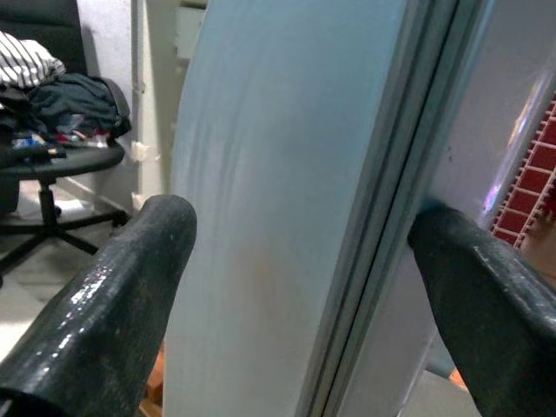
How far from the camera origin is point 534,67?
8.3cm

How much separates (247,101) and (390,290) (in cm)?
8.3

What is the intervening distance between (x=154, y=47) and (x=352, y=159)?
0.804 metres

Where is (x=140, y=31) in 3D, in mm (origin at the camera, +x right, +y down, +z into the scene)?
(-297, -375, 748)

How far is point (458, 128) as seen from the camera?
0.280ft

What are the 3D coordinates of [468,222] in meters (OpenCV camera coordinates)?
(0.045, 0.004, 0.083)

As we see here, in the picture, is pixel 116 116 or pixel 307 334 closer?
pixel 307 334

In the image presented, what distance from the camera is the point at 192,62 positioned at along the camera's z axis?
0.521ft

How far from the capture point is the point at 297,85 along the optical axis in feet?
0.358

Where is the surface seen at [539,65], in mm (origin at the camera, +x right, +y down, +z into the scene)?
(62, -34, 83)

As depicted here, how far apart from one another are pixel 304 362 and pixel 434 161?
8.4 cm

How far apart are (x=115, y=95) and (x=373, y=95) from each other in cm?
135.7

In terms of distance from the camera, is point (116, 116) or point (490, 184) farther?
point (116, 116)

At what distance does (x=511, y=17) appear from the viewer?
76 millimetres

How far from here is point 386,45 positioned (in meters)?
0.085

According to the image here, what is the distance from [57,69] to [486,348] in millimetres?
1467

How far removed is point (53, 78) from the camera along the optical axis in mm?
1172

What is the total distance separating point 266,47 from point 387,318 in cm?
9.8

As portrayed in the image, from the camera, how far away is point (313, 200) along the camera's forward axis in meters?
0.109

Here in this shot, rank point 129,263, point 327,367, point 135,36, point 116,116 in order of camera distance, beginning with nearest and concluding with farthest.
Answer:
point 129,263
point 327,367
point 135,36
point 116,116

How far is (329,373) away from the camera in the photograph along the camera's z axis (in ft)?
0.406

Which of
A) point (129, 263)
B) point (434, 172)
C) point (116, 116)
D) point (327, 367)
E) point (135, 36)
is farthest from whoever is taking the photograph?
point (116, 116)

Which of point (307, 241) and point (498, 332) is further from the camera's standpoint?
point (307, 241)
